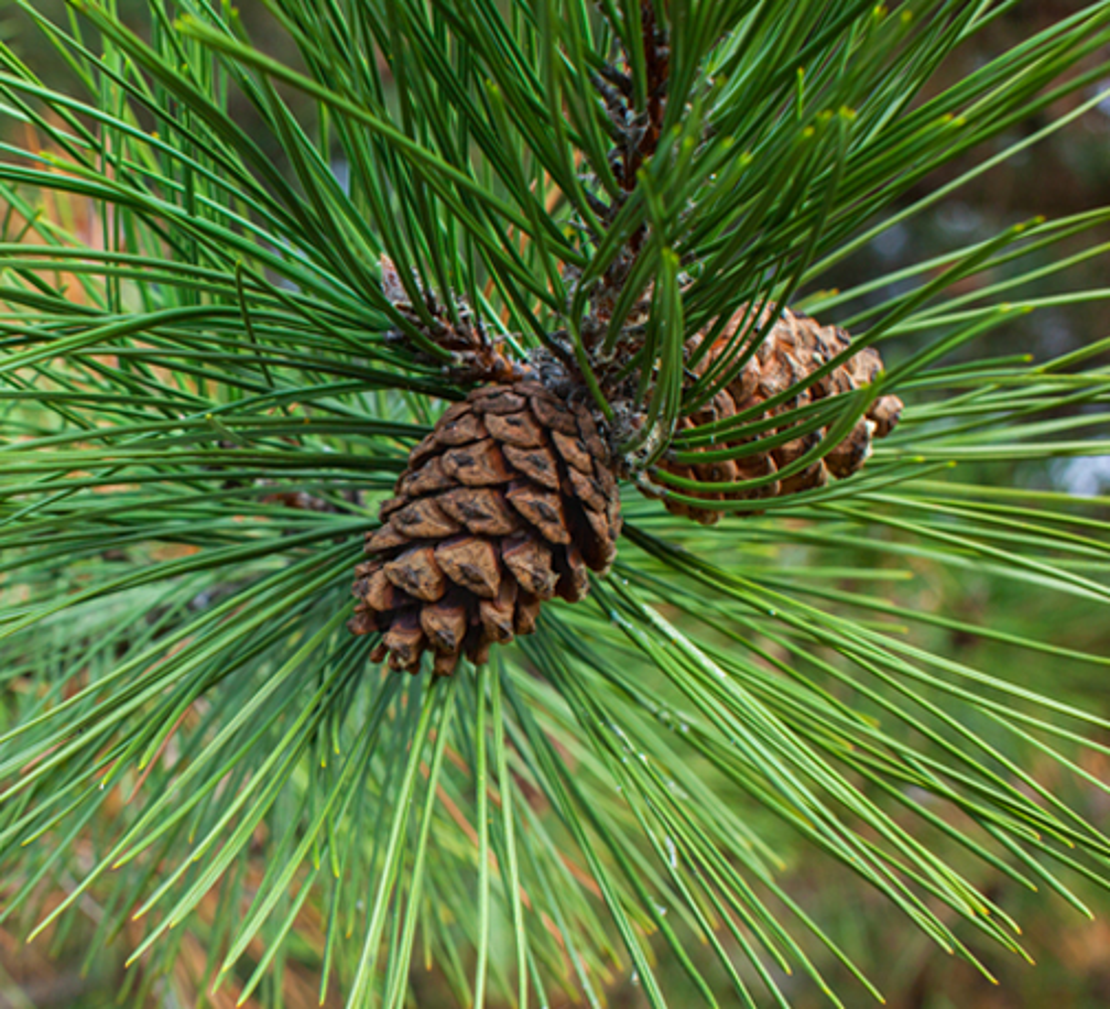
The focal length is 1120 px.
**The length of the small pine cone located at (487,527) is what in cm? Roughly is fine. Don't use digits.**
Six centimetres.

**Please report the distance between the lens and the small pine cone located at (487,527). Measure in cm. Roughly is fine. Don't use digits.**
Twenty-one centimetres.

**need width of the small pine cone located at (487,527)
Measure in cm. Roughly is fine. Don't use digits.**
Four centimetres.

